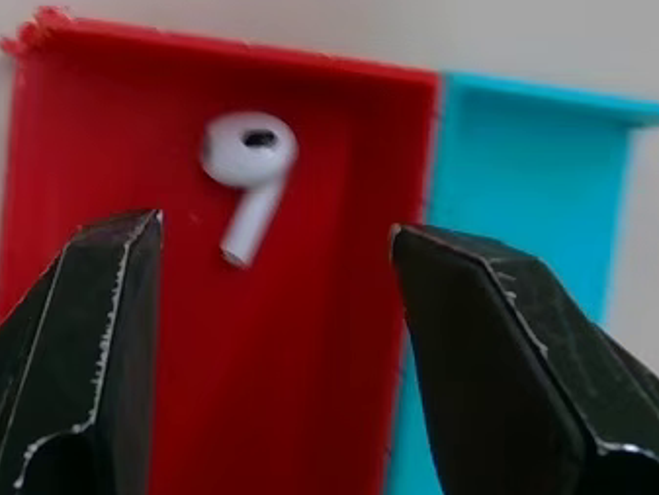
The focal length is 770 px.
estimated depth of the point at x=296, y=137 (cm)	16
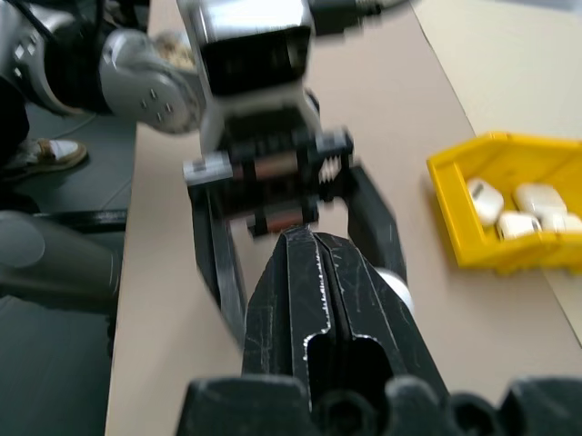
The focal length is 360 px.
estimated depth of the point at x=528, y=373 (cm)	29
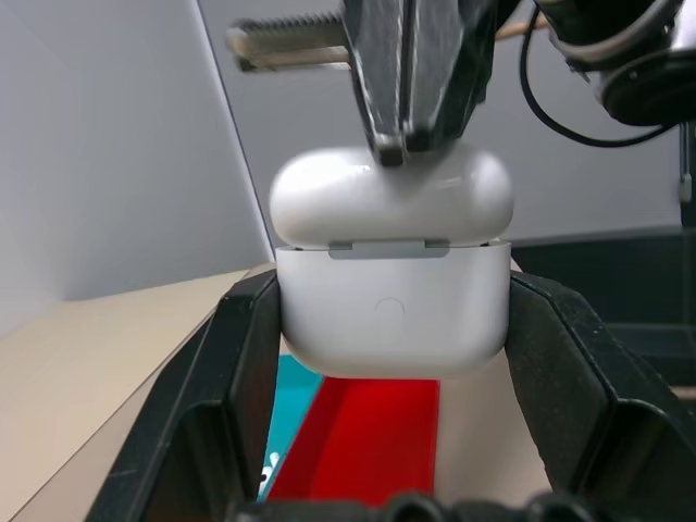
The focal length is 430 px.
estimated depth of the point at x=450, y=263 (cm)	8
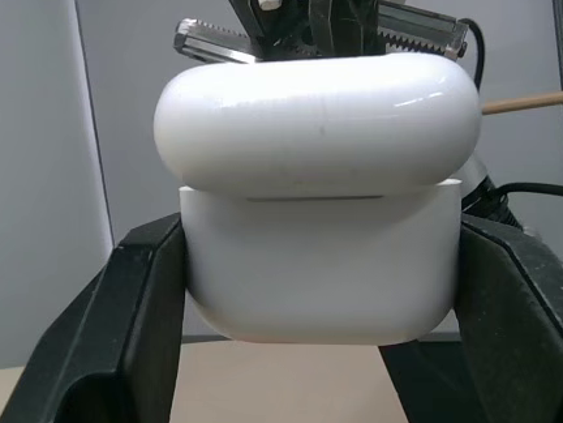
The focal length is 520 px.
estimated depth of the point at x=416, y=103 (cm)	7
